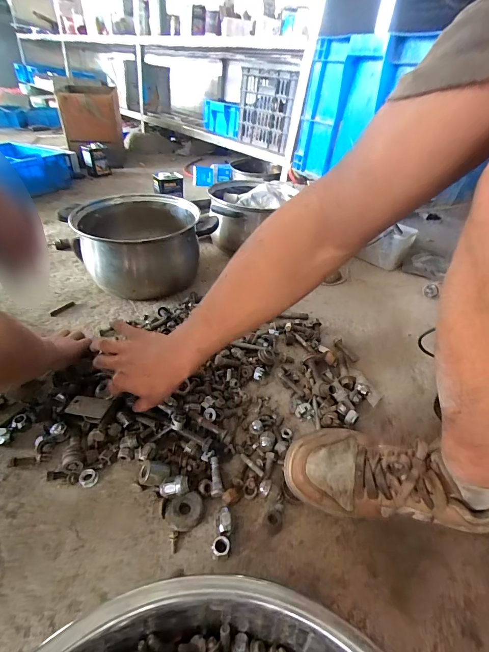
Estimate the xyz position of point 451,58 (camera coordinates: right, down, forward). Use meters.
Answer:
(0.093, -0.120, 0.144)

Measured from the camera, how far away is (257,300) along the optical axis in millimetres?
306

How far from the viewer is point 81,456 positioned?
0.404m

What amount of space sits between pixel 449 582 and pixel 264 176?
1422mm

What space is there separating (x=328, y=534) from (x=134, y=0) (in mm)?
2618

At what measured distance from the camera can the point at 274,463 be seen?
435 mm

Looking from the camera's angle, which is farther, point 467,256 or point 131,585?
point 131,585

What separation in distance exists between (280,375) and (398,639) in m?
0.339

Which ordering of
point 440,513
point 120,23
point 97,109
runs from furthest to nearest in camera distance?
point 120,23 → point 97,109 → point 440,513

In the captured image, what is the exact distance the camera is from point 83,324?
647mm

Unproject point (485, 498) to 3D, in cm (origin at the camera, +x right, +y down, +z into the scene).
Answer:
(24.3, 17.4, 32.1)

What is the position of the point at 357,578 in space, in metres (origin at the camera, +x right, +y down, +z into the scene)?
(0.124, 0.277, 0.349)

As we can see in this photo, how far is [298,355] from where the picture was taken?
62.2cm

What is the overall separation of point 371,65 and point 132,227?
0.683m

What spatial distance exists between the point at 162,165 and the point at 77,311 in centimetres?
143.7

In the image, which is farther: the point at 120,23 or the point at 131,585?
the point at 120,23

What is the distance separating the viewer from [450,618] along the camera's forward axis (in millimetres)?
331

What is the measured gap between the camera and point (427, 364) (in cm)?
61.3

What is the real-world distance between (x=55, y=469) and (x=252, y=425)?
261 mm

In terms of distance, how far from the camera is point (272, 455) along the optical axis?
43.6 centimetres

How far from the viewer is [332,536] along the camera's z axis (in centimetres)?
38.0

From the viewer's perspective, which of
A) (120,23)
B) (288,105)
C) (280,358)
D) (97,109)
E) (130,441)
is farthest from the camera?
(120,23)

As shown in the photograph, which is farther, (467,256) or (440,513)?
(440,513)
